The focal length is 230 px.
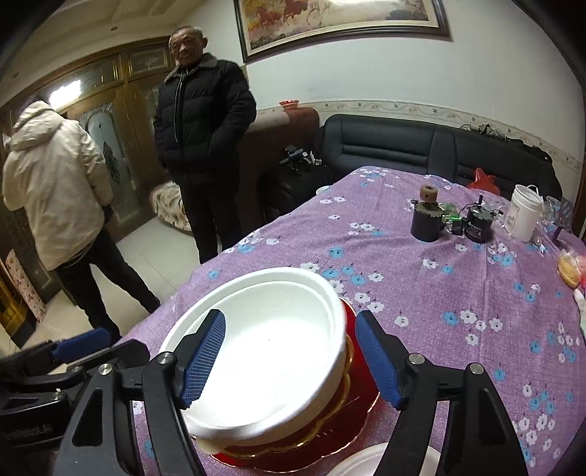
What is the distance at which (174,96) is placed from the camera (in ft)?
2.462

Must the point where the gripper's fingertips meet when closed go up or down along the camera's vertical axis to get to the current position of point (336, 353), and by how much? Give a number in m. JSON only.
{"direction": "down", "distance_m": 0.020}

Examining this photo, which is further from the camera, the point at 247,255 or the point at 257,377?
the point at 247,255

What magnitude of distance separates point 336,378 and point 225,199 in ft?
3.774

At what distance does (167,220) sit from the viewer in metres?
2.172

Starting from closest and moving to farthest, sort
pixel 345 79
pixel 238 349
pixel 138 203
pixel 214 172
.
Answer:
1. pixel 238 349
2. pixel 214 172
3. pixel 345 79
4. pixel 138 203

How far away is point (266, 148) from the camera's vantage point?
1341 millimetres

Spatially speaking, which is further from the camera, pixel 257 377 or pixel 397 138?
pixel 397 138

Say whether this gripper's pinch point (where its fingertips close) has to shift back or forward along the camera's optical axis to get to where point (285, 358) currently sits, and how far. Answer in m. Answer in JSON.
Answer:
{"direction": "forward", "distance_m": 0.035}

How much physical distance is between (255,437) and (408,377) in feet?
0.261

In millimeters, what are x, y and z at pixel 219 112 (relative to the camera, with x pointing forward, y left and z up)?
(830, 316, 624)

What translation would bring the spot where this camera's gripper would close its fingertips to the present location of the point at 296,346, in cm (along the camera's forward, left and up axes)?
(4.0, -0.5, -3.9)

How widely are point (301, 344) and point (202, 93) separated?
1026mm

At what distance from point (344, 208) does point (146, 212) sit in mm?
2950

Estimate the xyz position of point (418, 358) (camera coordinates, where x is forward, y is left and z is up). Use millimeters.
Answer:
(69, -49, -41)

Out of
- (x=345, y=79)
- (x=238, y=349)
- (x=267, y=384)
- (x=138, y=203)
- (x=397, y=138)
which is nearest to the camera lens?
(x=267, y=384)

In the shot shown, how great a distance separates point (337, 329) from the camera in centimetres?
13.0

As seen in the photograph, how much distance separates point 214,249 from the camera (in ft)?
4.595

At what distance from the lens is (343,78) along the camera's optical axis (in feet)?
4.386

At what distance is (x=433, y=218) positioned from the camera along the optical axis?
0.327 metres

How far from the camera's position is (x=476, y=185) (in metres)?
0.768

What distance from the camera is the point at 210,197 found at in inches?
43.93

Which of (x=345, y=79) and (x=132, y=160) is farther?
(x=132, y=160)

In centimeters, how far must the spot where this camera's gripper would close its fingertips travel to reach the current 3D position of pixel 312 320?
5.2

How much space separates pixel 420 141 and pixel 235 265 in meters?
1.389

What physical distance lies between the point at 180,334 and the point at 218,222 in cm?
112.9

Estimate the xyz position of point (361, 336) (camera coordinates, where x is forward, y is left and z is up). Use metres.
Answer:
(0.104, -0.036, -0.043)
